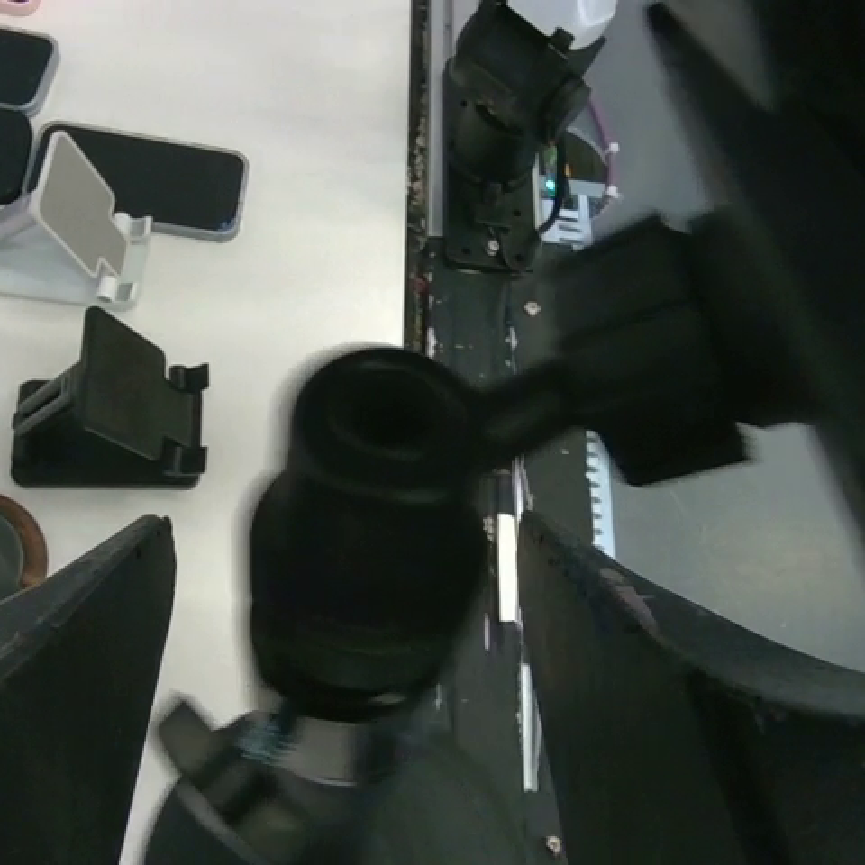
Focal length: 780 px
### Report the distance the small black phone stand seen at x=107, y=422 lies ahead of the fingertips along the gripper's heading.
About 18.1 centimeters.

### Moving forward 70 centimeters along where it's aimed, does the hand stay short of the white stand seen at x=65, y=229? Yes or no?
No.

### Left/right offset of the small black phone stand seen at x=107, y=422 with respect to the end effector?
12.3 centimeters left.

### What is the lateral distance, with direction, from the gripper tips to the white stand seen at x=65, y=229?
16.5 centimeters left.

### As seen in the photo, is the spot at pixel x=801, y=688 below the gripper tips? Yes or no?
Yes.

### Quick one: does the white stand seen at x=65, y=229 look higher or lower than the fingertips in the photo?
Higher.

